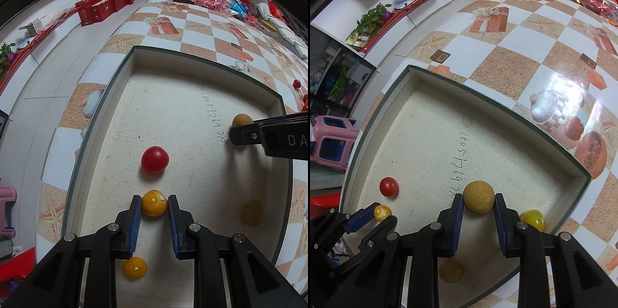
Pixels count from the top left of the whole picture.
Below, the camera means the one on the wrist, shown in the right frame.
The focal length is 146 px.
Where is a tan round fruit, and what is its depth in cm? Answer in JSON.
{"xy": [478, 197], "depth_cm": 10.9}
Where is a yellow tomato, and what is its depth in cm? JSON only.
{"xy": [533, 219], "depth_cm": 10.7}
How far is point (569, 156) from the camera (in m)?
0.092
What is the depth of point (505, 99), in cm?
13.9
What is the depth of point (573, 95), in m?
0.124
